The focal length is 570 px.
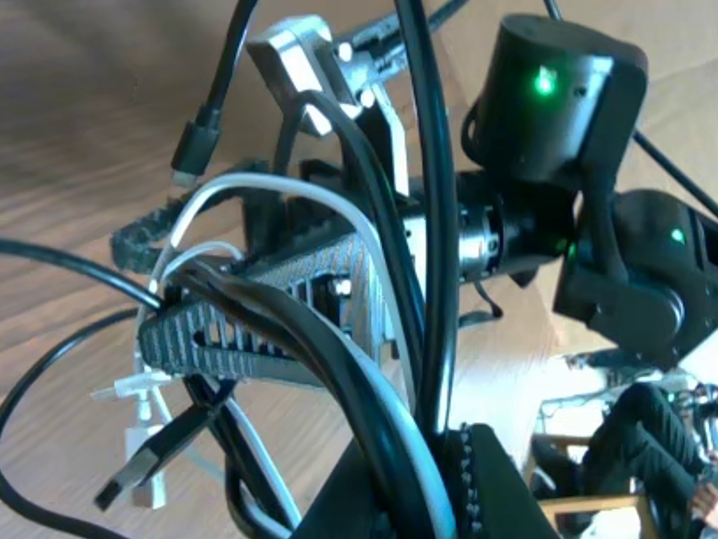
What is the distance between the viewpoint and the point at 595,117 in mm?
227

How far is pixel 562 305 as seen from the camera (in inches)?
10.30

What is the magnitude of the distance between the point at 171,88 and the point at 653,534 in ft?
6.802

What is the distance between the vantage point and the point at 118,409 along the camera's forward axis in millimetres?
343

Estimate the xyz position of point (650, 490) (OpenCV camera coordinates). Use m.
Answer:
(0.969, 0.738, 1.811)

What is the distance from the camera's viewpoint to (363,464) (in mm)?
77

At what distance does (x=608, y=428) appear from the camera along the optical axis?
6.417 feet

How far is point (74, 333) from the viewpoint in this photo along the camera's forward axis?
330 millimetres

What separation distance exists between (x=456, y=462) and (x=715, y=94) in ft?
2.776

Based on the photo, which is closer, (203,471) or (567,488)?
(203,471)

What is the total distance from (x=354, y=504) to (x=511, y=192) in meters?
0.211

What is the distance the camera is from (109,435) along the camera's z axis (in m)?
0.335

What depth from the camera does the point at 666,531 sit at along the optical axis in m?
1.800

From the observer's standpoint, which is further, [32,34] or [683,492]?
[683,492]

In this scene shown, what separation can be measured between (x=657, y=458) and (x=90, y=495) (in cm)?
193.1

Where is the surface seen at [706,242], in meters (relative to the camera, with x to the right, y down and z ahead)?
(0.171, -0.013, 0.262)

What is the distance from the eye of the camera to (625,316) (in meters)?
0.246

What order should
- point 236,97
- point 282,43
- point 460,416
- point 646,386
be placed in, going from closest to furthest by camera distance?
point 282,43
point 236,97
point 460,416
point 646,386

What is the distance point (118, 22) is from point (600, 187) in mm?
334

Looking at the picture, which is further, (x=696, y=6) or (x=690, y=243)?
(x=696, y=6)

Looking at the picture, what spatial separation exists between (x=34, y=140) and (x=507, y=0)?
68.0cm

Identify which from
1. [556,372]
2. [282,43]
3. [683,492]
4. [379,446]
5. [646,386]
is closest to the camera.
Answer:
[379,446]

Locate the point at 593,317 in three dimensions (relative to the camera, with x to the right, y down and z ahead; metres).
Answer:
(0.108, 0.022, 0.252)
